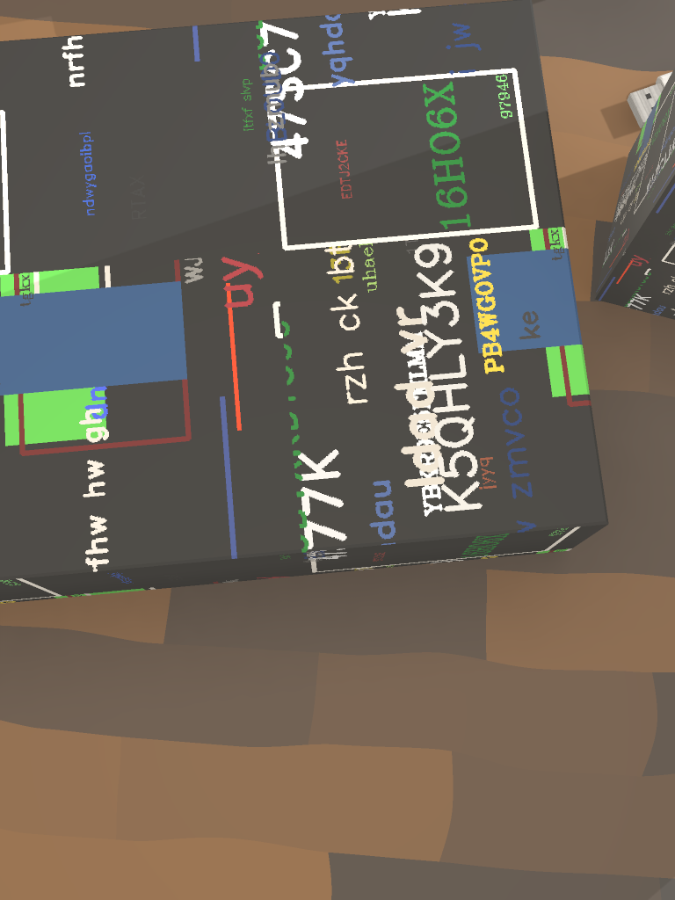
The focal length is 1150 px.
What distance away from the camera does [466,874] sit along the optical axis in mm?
350

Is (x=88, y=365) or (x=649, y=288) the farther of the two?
(x=649, y=288)

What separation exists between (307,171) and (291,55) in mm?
38

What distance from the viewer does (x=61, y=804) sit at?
0.354 meters

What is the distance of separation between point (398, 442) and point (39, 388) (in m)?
0.102

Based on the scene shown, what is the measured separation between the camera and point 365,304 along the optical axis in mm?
331

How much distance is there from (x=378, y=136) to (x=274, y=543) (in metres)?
0.125

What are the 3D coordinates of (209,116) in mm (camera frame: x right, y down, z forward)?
(-38, -100, 344)

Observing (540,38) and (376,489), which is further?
(540,38)

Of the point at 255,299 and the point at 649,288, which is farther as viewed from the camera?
the point at 649,288

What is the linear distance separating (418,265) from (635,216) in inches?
2.78

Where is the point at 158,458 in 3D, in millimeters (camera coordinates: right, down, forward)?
(-50, 2, 321)

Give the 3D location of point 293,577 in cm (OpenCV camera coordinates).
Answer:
(-1.4, 4.1, 37.0)

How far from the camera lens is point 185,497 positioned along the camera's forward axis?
1.044 ft

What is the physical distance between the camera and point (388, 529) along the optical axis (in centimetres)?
31.7

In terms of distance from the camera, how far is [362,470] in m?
0.320

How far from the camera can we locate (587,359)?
38.7cm

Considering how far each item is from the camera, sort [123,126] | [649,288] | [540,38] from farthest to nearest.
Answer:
1. [540,38]
2. [649,288]
3. [123,126]

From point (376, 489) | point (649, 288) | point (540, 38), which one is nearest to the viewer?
point (376, 489)

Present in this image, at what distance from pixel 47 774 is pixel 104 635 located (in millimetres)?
46

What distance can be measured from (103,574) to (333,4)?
0.226 metres

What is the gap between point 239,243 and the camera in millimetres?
335

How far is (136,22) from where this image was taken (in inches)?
16.28
